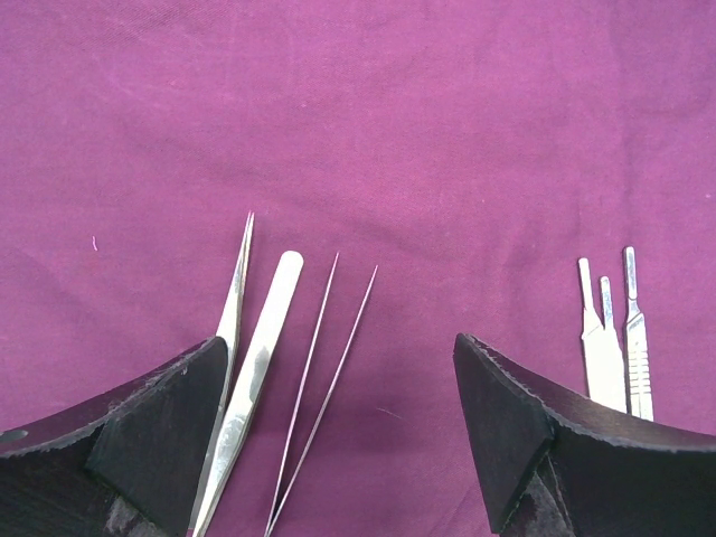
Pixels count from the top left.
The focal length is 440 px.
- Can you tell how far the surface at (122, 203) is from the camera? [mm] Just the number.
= 179
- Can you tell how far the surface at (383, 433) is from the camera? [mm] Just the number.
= 183
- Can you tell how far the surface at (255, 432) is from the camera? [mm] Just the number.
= 180
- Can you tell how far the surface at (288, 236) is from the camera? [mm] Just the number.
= 183
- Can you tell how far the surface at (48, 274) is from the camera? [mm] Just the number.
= 177
